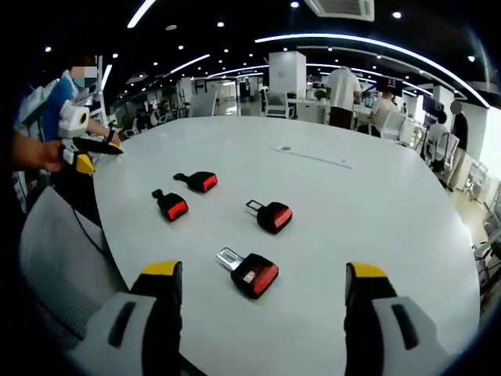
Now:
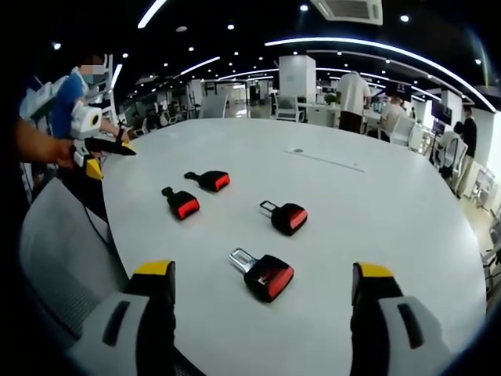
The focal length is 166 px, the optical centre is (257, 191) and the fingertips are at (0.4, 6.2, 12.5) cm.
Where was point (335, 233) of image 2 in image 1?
[321, 231]
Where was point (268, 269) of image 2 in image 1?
[254, 267]
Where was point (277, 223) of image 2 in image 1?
[262, 222]
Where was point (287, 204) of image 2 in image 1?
[272, 202]
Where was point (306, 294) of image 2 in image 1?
[292, 291]
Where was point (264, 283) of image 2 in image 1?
[249, 281]
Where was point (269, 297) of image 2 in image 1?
[255, 294]
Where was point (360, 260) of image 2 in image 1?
[352, 260]
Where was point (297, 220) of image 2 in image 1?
[282, 219]
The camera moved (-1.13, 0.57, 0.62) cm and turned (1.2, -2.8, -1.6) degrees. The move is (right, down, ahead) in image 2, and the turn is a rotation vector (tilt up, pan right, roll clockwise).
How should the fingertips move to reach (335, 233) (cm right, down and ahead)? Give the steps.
Same point in image 1: (321, 231)
Lens distortion: small
With the camera's turn undone = (321, 231) rotated by (-1.2, 2.8, 1.6) degrees = (330, 237)
Shift in x = 330 - 335 = -5 px, too small to triangulate
Estimated depth ≈ 25.1 cm
Right of the camera ≈ 13.3 cm
Down from the camera ≈ 7.2 cm
Offset = (right, down, depth) - fingertips = (13.3, 7.2, 25.1) - (0.4, 6.2, 12.5) = (12.9, 1.0, 12.6) cm
Between the fingers? no
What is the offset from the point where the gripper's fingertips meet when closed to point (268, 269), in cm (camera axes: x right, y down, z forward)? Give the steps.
Same point in image 1: (254, 267)
Lens distortion: small
With the camera's turn undone = (254, 267) rotated by (-1.2, 2.8, 1.6) degrees = (260, 271)
Shift in x = 260 - 268 = -8 px, too small to triangulate
Estimated depth ≈ 17.8 cm
Right of the camera ≈ 1.4 cm
Down from the camera ≈ 9.2 cm
Offset = (right, down, depth) - fingertips = (1.4, 9.2, 17.8) - (0.4, 6.2, 12.5) = (1.0, 3.0, 5.3) cm
Between the fingers? no
